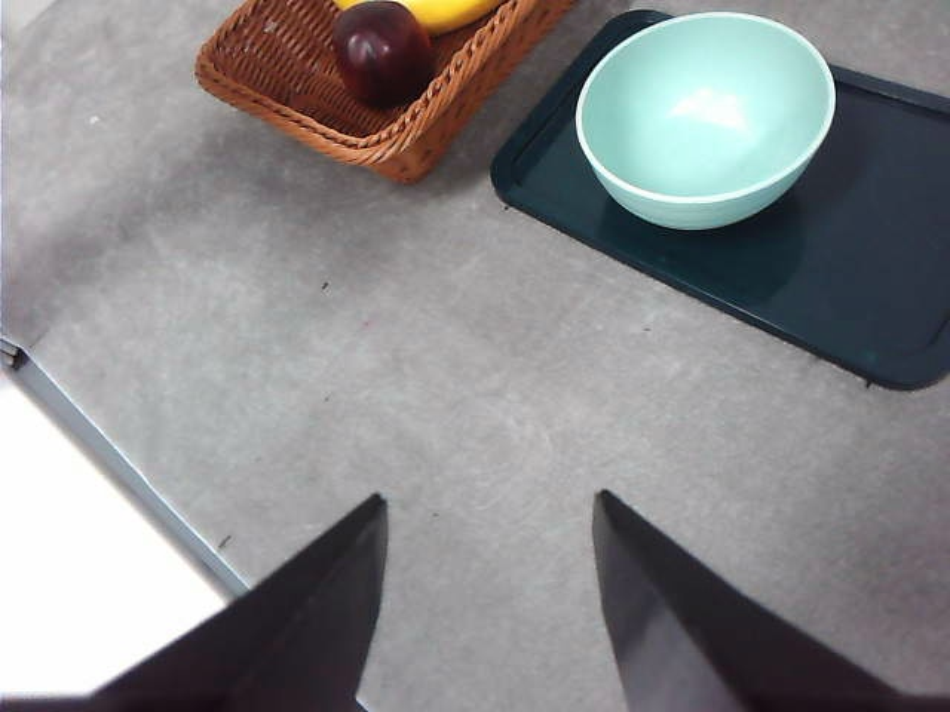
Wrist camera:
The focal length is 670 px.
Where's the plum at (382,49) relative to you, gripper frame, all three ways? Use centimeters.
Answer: 6.4 cm left, 9.7 cm up and 34.4 cm forward in the hand's frame.
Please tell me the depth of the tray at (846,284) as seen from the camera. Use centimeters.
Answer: Estimated at 32.8 cm.
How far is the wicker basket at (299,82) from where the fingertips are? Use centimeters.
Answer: My estimate: 44.6 cm.
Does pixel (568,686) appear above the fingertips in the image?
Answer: No.
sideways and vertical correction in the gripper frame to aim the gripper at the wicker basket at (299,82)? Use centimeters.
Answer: The sideways and vertical offset from the gripper's axis to the wicker basket at (299,82) is 13.5 cm left and 8.0 cm up.
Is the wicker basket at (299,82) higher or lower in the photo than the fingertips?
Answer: In the photo, the wicker basket at (299,82) appears higher than the fingertips.
